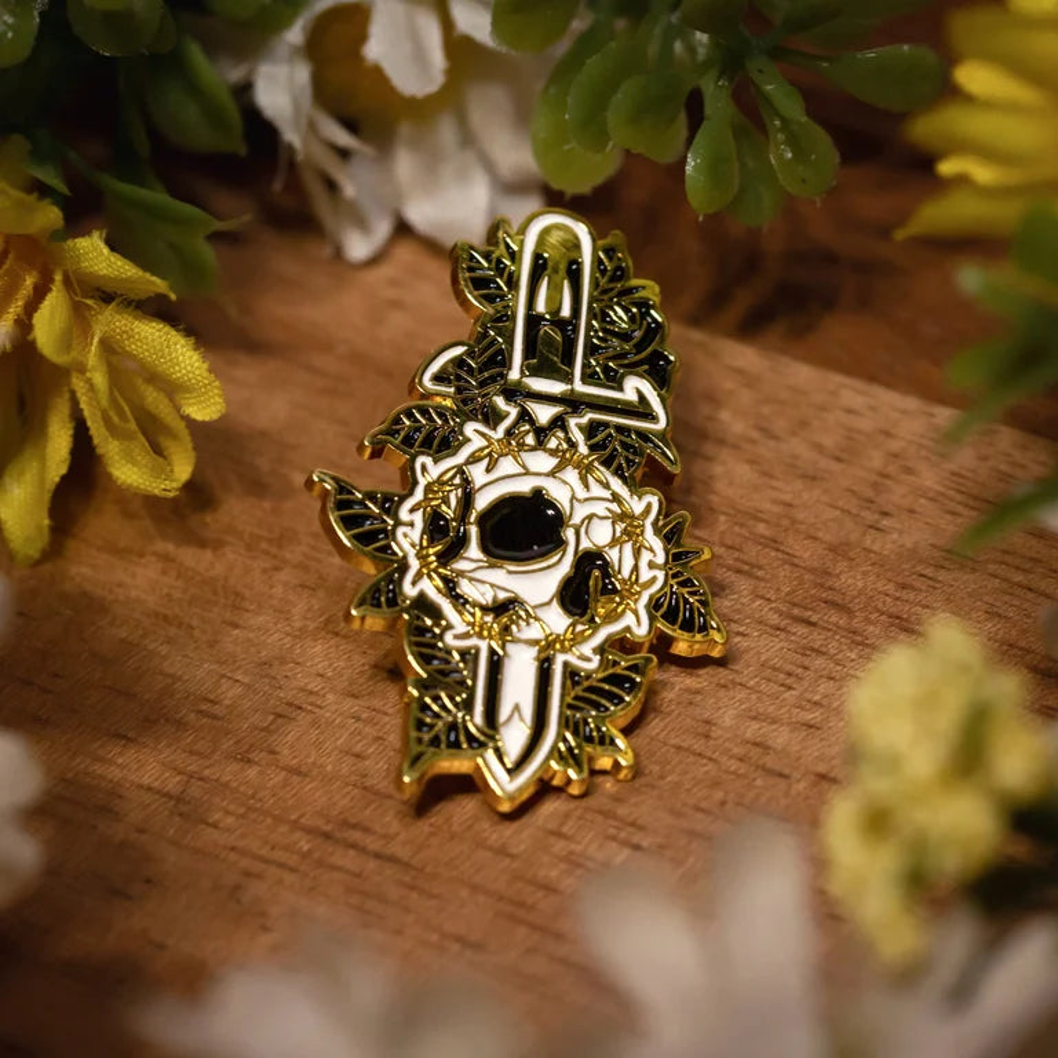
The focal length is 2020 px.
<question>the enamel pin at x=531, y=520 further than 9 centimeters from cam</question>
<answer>Yes.</answer>
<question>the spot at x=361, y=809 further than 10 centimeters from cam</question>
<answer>Yes.</answer>
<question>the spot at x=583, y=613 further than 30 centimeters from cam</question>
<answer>No.</answer>
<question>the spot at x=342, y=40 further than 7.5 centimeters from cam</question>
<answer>Yes.</answer>
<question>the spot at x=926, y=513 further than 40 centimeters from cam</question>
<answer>No.</answer>
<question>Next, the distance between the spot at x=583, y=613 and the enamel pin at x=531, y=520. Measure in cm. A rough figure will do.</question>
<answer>1</answer>
